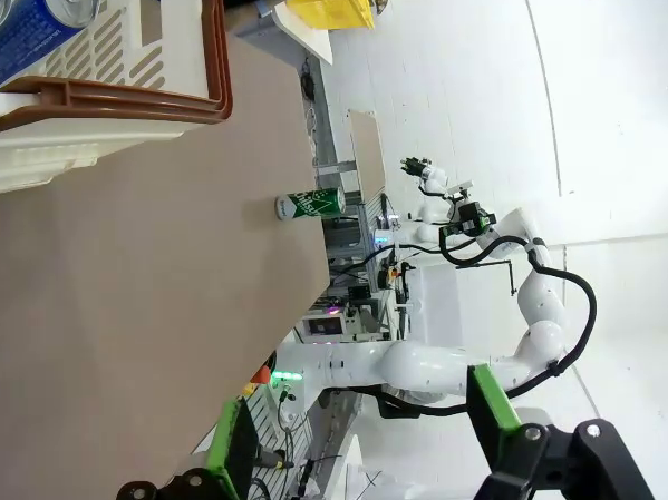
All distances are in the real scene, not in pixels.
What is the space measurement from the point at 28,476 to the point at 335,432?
3762mm

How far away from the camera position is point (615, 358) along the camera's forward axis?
355.4 centimetres

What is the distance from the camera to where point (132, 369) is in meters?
0.381

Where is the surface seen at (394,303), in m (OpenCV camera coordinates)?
(0.461, 0.407, 3.029)

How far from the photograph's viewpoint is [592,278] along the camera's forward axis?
391.1 centimetres

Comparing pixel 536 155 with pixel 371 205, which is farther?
pixel 536 155

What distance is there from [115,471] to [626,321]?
16.571 feet

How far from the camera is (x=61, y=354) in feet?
0.969

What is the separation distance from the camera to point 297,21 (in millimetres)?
1103

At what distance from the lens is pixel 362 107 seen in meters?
4.607

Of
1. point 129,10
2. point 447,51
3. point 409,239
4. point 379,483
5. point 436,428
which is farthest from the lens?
point 447,51

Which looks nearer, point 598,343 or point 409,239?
point 409,239

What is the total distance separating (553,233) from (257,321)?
4230mm

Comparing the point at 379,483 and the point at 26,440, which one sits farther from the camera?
the point at 379,483

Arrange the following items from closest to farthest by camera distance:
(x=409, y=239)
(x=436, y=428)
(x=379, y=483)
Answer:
(x=379, y=483) → (x=409, y=239) → (x=436, y=428)

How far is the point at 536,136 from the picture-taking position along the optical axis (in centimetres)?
394.2

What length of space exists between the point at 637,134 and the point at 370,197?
10.979 feet

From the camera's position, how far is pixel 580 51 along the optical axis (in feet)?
11.874

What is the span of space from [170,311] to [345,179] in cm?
395.9

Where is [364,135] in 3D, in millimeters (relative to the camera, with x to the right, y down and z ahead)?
(211, -817, 2775)

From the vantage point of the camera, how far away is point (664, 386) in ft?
9.309

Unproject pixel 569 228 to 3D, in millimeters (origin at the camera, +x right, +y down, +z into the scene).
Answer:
(2606, -269, 3947)

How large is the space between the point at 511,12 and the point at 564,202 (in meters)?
2.276
